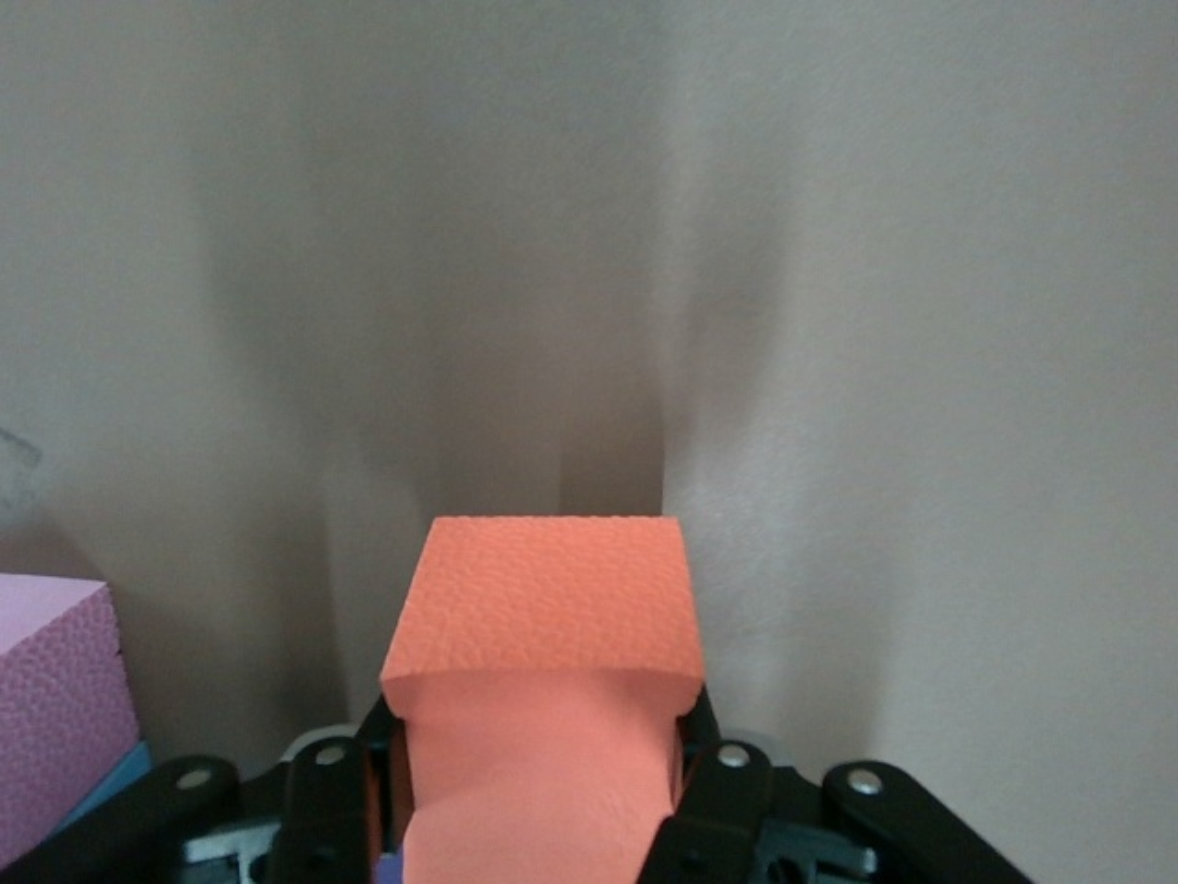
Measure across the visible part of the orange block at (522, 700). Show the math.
True size ≈ 5.6 cm
Endpoints: (387, 700), (692, 700)
Apparent size = 692 − 387 = 305 px
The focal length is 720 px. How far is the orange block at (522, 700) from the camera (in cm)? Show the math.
Distance from the camera = focal length × true size / apparent size = 720 × 5.6 / 305 = 13.2 cm
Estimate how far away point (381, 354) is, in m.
0.189
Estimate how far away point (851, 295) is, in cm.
17.7
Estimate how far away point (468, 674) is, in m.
0.124
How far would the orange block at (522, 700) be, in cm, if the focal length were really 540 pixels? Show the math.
Distance from the camera = focal length × true size / apparent size = 540 × 5.6 / 305 = 9.9 cm
